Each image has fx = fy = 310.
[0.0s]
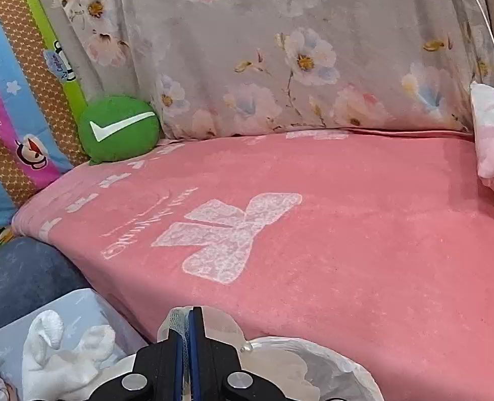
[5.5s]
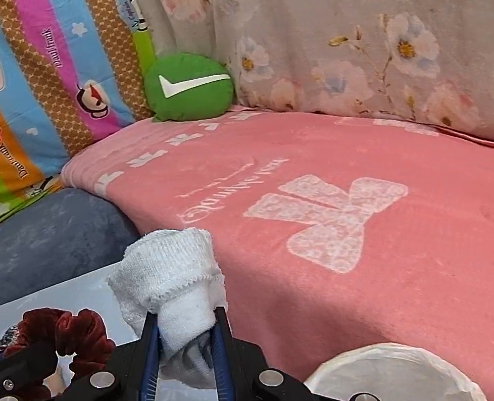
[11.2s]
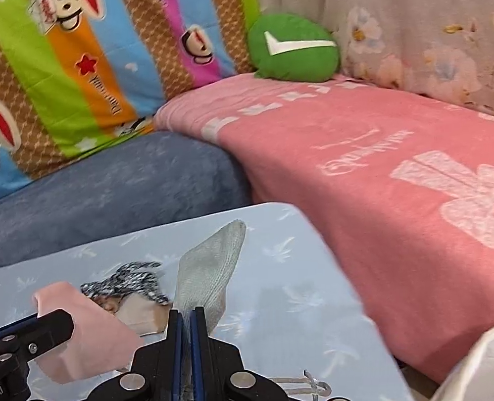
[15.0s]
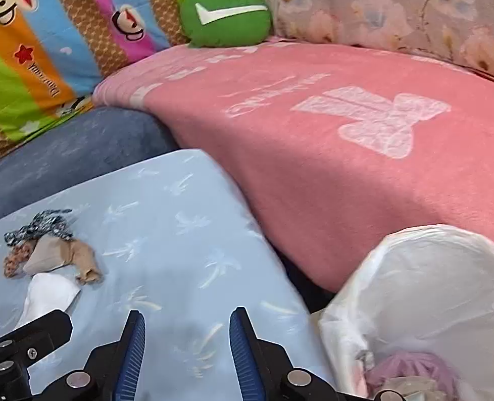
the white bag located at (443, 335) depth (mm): 335
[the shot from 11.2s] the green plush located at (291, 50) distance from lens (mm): 1094
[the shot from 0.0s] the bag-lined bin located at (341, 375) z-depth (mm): 314
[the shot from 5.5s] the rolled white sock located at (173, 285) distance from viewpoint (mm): 102
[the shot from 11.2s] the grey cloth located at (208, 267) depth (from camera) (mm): 135
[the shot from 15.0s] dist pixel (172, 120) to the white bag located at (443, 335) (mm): 669
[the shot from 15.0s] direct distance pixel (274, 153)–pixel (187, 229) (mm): 186
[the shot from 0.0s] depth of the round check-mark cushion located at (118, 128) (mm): 1211
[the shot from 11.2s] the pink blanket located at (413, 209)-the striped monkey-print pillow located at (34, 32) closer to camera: pink blanket
